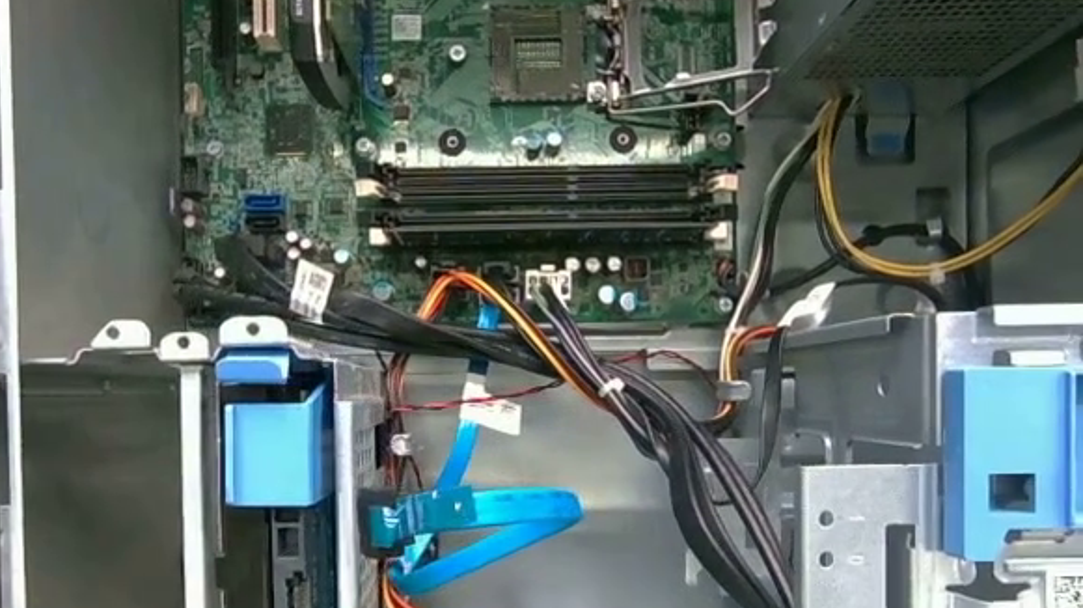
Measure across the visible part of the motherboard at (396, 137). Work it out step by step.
Real size ≈ 24.3 cm
Endpoints: (185, 137), (739, 137)
Size in the image = 739 − 185 = 554 px
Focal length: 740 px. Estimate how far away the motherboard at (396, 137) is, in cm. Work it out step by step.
Distance from the camera = focal length × real size ÷ size in the image = 740 × 24.3 ÷ 554 = 32.5 cm
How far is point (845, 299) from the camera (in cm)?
32.1
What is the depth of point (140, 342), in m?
0.186
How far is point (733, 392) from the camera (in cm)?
29.3
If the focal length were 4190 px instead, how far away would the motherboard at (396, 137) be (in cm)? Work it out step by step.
Distance from the camera = focal length × real size ÷ size in the image = 4190 × 24.3 ÷ 554 = 183.8 cm
